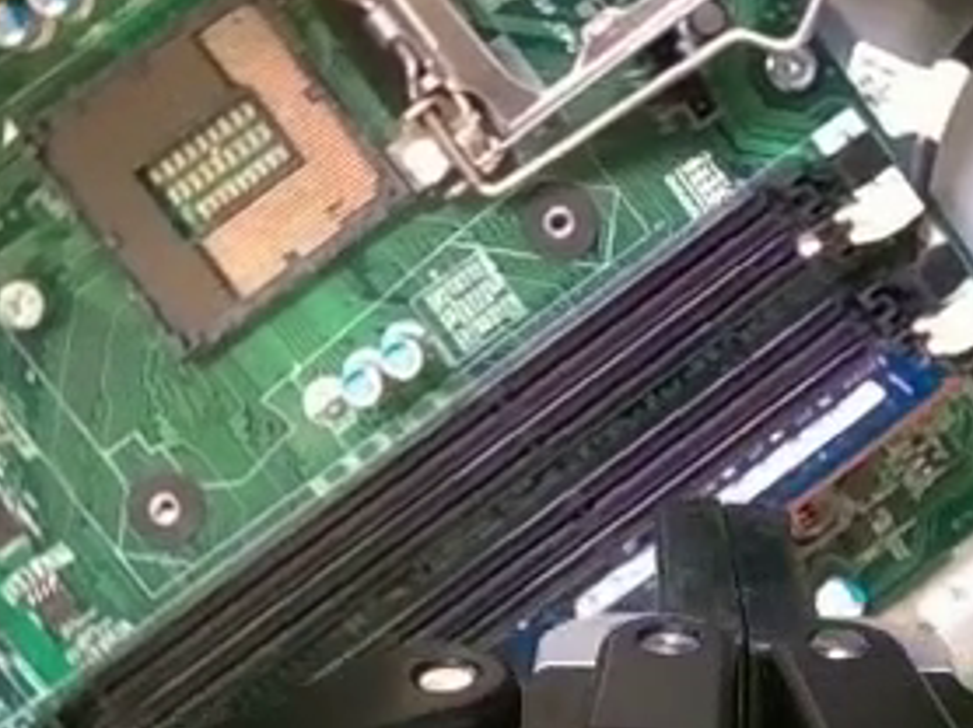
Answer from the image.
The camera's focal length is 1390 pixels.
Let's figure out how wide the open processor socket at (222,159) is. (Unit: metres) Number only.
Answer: 0.039
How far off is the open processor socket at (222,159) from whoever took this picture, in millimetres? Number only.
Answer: 211
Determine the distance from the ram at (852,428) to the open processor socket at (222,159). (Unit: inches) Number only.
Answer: 4.0
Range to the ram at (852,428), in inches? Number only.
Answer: 7.6
